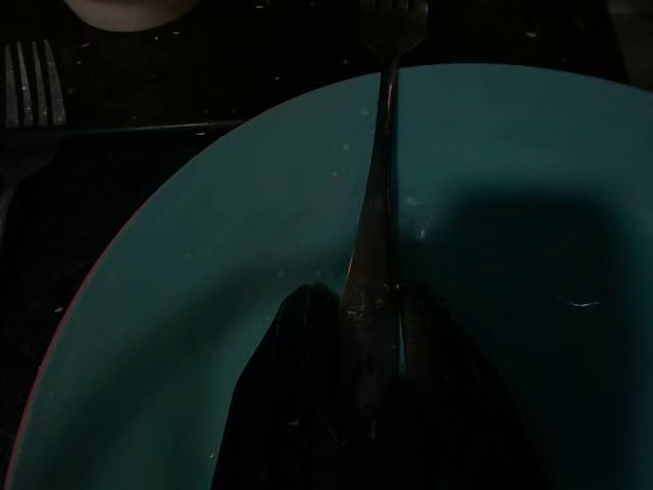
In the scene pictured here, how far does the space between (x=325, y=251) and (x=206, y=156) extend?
4.2 centimetres

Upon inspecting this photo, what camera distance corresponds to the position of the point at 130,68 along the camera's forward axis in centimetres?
18.1

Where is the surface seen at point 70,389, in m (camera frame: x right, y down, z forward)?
(-0.058, 0.033, 0.093)

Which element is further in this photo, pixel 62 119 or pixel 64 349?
pixel 62 119

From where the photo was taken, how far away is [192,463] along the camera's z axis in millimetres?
101

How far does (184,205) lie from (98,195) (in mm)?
68

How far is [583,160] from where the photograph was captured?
115 millimetres

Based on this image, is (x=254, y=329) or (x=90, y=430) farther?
(x=254, y=329)

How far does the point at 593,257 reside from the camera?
0.366 ft

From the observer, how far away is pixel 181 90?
176 millimetres

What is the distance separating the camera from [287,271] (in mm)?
119

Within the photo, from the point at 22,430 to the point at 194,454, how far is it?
0.037 metres

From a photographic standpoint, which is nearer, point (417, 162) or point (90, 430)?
point (90, 430)

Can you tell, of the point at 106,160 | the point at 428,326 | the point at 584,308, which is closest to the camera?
the point at 428,326

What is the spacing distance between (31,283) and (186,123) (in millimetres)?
81

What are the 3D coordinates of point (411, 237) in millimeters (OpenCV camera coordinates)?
(25, -1, 121)

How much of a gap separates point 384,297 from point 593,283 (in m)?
0.058

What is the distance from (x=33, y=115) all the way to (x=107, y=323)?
11.6cm

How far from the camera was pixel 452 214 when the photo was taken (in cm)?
12.2

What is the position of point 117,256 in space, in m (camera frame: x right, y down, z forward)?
(-0.052, 0.004, 0.103)

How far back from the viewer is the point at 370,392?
9.2cm

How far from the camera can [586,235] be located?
0.373 ft

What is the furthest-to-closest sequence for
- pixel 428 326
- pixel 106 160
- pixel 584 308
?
pixel 106 160 > pixel 584 308 > pixel 428 326
